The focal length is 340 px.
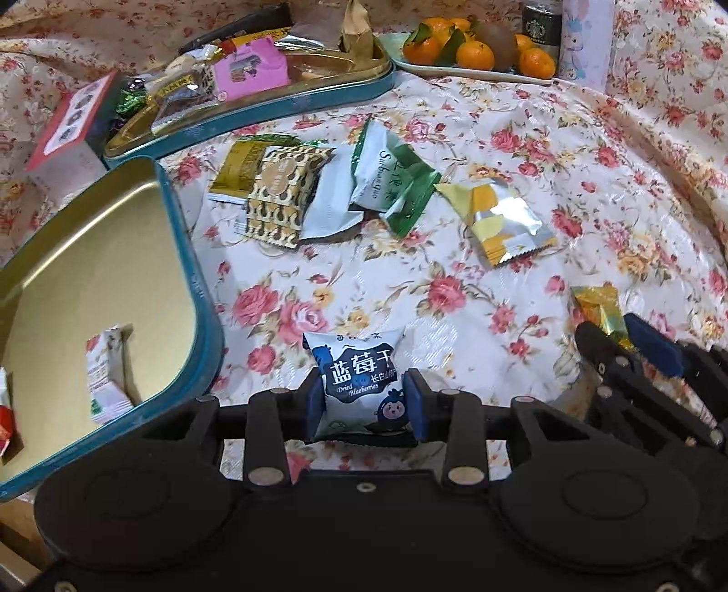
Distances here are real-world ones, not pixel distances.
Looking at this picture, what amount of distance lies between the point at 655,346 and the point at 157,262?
12.74 inches

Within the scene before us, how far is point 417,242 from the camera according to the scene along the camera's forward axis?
204mm

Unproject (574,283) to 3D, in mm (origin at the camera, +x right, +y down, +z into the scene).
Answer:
(130, -9, 185)

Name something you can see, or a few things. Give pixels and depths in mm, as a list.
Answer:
- small carton (107, 369): 158 mm
- floral cloth (501, 150): 241 mm
- open blue tin (200, 283): 178 mm

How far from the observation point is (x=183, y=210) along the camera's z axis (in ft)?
0.756

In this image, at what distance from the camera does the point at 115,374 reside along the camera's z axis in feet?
0.536

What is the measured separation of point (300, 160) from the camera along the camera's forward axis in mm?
195

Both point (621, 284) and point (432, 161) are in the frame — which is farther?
point (432, 161)

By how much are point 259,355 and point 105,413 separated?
4.34 inches

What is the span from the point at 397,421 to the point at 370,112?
240 mm

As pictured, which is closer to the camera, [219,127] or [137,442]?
[137,442]

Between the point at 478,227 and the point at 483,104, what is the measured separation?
0.511 ft

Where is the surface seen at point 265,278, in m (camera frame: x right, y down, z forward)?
(-0.062, -0.011, 0.199)

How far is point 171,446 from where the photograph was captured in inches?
2.45

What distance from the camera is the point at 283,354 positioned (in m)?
0.178

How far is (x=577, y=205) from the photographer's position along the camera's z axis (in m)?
0.215

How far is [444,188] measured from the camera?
21.9 cm

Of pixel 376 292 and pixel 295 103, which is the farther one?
pixel 295 103
